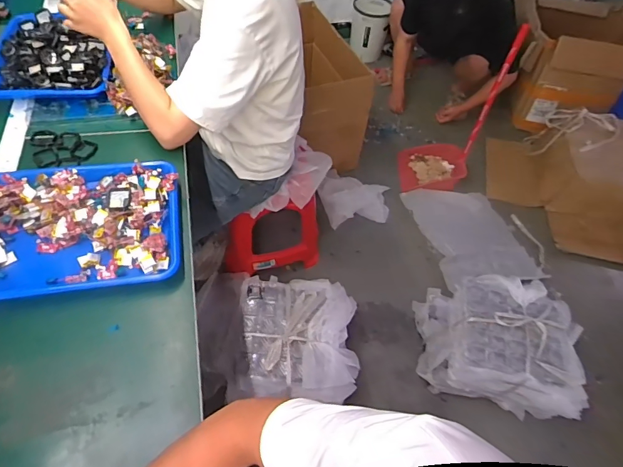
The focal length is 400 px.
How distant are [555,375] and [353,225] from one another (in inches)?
30.77

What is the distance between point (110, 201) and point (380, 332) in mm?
968

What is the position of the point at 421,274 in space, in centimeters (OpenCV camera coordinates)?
(39.1, 14.7, 145.0)

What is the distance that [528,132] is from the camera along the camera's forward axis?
197.8 cm

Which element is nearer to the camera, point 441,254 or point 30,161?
point 30,161

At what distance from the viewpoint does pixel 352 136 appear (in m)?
1.615

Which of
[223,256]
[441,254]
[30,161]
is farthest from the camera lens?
[441,254]

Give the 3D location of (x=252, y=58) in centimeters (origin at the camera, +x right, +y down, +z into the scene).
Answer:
(-10.8, -32.0, 73.2)

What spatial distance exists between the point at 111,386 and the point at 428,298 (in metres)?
1.060

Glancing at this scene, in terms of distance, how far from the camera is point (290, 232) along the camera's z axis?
1.543 meters

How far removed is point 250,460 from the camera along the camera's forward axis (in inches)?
17.04

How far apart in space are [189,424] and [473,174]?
62.68 inches

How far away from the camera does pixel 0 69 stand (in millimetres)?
787

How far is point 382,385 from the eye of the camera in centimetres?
127.6

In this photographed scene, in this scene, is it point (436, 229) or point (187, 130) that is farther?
point (436, 229)

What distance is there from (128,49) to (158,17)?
15.67 inches

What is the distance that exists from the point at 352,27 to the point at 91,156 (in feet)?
5.860

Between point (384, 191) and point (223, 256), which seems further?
point (384, 191)

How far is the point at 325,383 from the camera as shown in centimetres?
102.1

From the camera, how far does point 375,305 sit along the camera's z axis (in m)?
1.396

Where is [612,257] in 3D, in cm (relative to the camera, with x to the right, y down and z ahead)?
(113.3, 9.2, 156.9)

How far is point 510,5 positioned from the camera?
1.745 metres

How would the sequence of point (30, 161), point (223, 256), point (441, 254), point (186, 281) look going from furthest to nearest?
point (441, 254) → point (223, 256) → point (30, 161) → point (186, 281)
